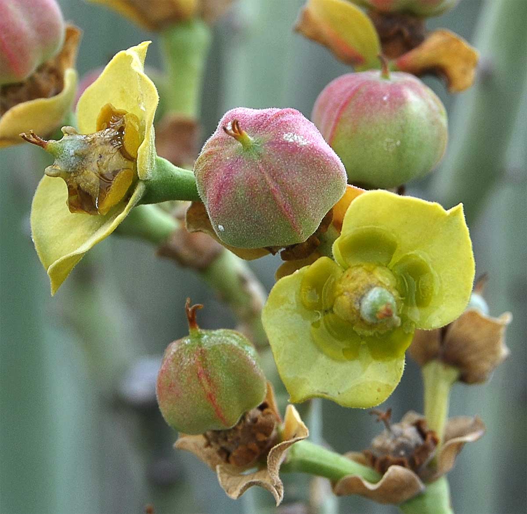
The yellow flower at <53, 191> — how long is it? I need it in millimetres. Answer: 12 mm, roughly.
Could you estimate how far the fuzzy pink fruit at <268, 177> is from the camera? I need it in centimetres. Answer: Approximately 5.5 cm.
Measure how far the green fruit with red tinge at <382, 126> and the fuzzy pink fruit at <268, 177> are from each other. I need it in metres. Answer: They're about 0.010 m apart.
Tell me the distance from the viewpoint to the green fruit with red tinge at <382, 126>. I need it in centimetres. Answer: Approximately 6.3 cm.
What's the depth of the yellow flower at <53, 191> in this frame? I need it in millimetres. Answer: About 62 mm from the camera.
